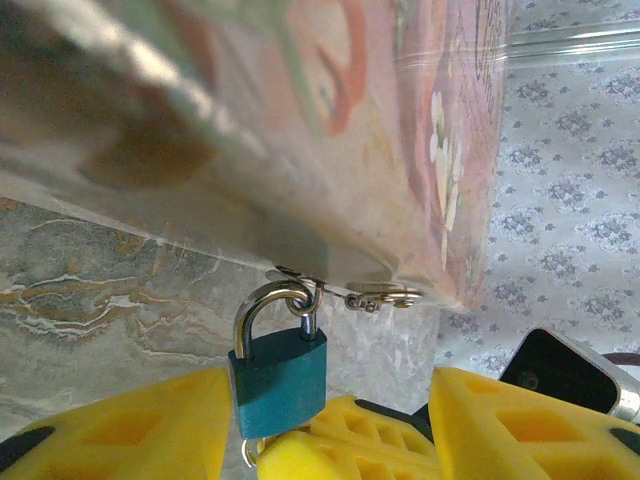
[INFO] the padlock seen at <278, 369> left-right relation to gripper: left
